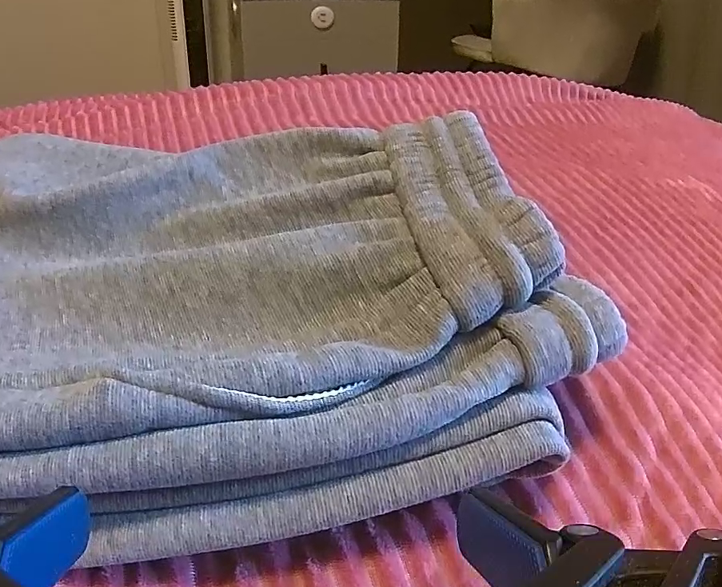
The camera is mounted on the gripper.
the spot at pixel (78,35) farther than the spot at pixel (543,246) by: 139cm.
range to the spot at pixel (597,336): 23cm.
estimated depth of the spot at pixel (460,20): 156cm.
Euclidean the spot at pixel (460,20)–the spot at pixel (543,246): 155cm.
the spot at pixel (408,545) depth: 21cm.
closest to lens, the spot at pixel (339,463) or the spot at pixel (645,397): The spot at pixel (339,463).
